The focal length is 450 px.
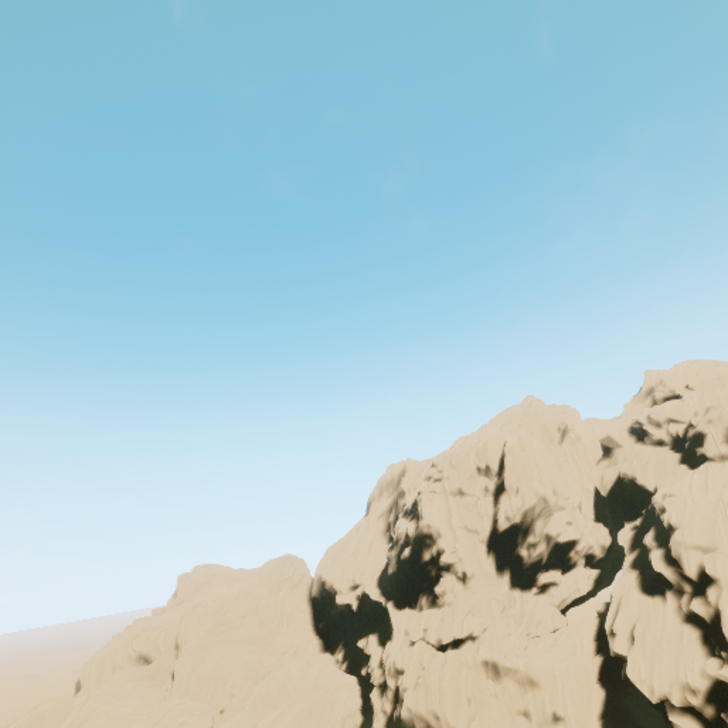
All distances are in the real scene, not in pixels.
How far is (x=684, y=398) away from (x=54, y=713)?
280 feet

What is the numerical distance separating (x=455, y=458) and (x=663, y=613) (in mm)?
22749

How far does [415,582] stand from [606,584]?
26.3m

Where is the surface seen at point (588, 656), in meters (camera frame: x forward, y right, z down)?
(43.83, 21.35, 28.43)

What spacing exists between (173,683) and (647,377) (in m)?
83.5

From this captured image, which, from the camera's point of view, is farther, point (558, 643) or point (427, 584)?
point (427, 584)

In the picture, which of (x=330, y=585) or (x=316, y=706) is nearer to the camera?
(x=316, y=706)

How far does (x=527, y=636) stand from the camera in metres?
50.5

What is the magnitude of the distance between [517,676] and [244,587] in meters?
46.2

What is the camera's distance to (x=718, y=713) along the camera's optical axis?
1256 inches

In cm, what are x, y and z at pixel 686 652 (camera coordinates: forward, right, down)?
(3635, 2501, 2284)

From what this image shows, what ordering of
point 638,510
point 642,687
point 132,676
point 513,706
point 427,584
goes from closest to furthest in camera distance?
point 642,687 < point 513,706 < point 427,584 < point 638,510 < point 132,676

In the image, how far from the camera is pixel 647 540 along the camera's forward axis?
46.4m

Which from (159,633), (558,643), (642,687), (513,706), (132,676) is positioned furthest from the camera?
(159,633)

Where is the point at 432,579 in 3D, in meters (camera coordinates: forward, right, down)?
(51.03, 7.63, 24.98)

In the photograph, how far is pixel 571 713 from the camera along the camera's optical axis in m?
39.3

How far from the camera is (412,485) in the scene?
64.0m

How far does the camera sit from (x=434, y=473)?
54.7m

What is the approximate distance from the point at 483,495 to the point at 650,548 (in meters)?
16.2

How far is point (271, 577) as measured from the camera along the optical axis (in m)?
74.6

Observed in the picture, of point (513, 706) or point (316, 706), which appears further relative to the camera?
point (316, 706)

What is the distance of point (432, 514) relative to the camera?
2005 inches

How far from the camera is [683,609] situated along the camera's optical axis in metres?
39.4
